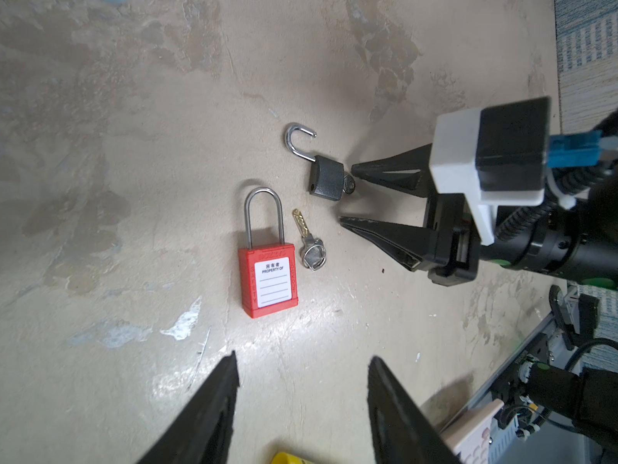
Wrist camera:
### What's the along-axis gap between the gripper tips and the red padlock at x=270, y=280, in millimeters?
90 mm

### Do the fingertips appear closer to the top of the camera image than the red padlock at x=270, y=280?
No

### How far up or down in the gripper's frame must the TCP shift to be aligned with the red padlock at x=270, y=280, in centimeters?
Down by 3 cm

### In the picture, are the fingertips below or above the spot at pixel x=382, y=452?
Above

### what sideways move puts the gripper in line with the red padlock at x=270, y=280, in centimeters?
Left by 2 cm

